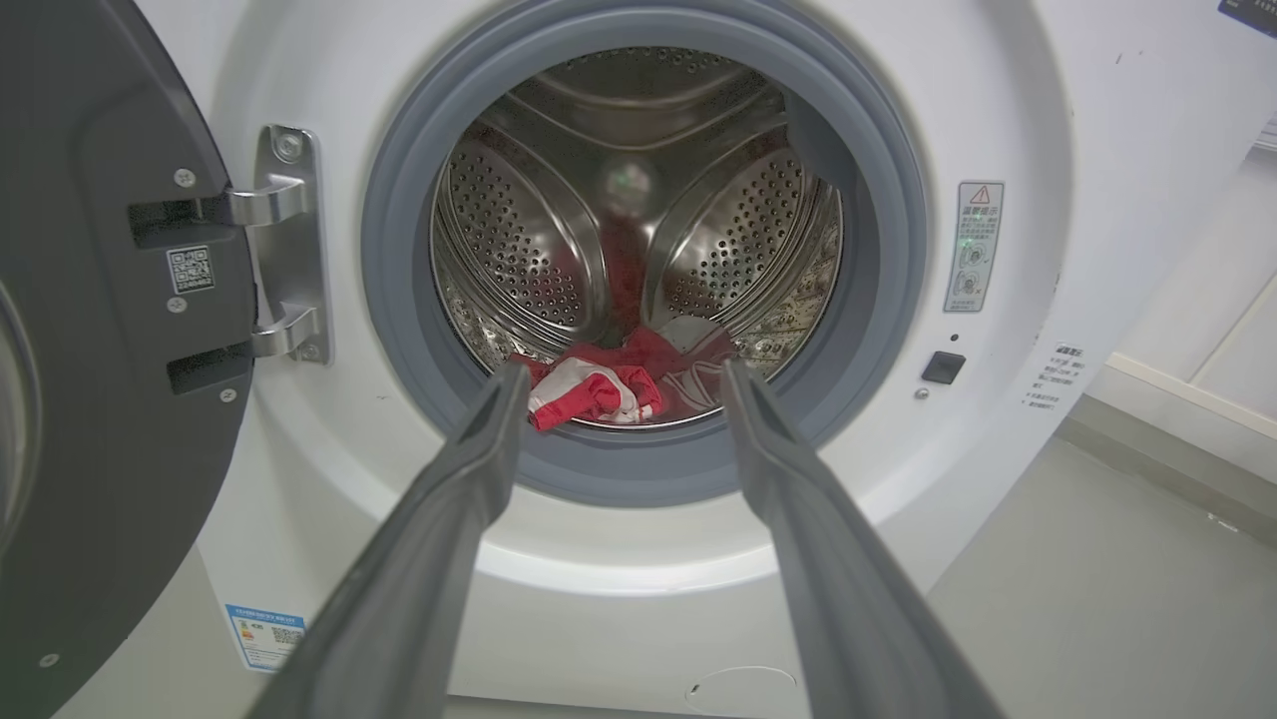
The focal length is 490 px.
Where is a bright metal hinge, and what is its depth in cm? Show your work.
Location: (276, 211)
Edge pixels: (260, 133), (277, 355)
Size in pixels = sqrt((277 - 260)^2 + (355 - 133)^2) = 223 px
Real size ≈ 12.0 cm
Depth = focal length * real size / size in pixels = 490 * 12.0 / 223 = 26.4 cm
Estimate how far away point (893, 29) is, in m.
0.237
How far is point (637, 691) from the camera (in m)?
0.502
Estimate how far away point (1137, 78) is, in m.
0.232
